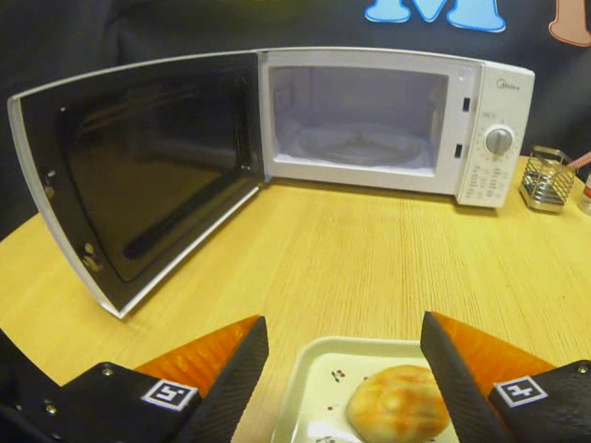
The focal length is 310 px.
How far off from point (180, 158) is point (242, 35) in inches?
23.97

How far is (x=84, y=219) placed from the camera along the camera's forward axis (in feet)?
0.66

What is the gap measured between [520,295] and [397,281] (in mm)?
135

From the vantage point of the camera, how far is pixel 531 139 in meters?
0.55

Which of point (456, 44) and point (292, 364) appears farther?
point (456, 44)

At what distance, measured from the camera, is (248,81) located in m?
0.38

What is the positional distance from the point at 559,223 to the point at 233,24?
911 mm

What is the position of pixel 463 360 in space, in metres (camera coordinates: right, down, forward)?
(0.057, 0.059, 0.088)

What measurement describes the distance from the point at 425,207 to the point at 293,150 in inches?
9.48

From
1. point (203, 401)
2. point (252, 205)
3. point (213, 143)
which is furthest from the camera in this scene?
point (252, 205)

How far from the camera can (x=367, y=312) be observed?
0.875 feet

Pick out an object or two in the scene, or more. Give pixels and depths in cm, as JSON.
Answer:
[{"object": "wooden table", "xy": [347, 254], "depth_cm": 33.2}, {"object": "bread", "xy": [398, 406], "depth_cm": 14.4}, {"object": "plate", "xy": [319, 422], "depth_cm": 17.4}, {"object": "open microwave door", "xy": [141, 170], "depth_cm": 25.7}]

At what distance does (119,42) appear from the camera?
0.75 m

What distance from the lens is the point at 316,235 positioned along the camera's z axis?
365 mm

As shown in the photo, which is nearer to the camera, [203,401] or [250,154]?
[203,401]

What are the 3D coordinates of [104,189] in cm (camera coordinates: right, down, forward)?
(-16.1, -2.6, 21.8)

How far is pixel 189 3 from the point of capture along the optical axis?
637 mm

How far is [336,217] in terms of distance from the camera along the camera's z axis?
0.39 meters
